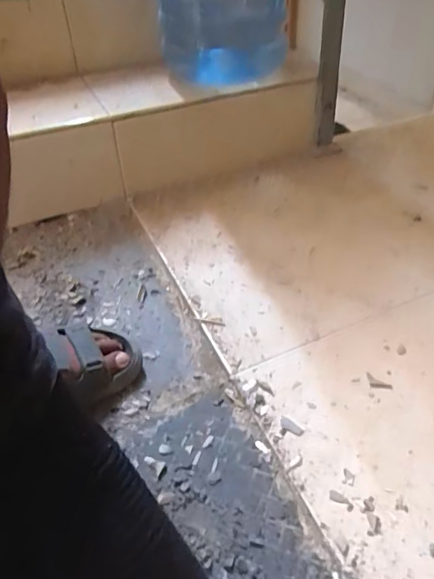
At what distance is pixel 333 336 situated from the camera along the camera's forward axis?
0.703m

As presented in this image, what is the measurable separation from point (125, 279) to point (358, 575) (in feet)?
1.757

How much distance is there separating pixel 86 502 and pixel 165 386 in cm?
39.9

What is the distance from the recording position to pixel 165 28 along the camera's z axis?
3.221 feet

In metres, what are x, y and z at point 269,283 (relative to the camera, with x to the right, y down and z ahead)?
(0.087, -0.011, 0.795)

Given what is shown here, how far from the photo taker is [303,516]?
0.530m

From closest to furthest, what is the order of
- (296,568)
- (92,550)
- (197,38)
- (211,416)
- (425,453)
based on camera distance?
(92,550)
(296,568)
(425,453)
(211,416)
(197,38)

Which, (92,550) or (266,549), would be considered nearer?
(92,550)

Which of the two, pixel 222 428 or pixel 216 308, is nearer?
pixel 222 428

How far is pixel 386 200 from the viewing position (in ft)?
3.269

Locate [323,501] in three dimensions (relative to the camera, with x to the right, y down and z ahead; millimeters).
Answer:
(114, 221, 534)

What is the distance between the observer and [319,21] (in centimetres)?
98.8

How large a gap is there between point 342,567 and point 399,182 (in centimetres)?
82.1

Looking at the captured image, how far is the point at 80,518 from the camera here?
0.873 feet

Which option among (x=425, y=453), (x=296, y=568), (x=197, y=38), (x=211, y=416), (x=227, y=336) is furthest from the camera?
(x=197, y=38)

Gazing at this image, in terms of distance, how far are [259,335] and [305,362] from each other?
0.077 m

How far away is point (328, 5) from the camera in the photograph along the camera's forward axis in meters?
0.928

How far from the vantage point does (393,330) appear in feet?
2.326

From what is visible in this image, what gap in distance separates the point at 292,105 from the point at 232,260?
46.1 cm

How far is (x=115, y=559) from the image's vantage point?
262 mm

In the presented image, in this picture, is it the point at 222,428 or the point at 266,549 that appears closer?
the point at 266,549

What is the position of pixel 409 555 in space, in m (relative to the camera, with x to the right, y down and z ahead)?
(0.186, 0.255, 0.489)

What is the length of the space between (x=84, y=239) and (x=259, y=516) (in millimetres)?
591
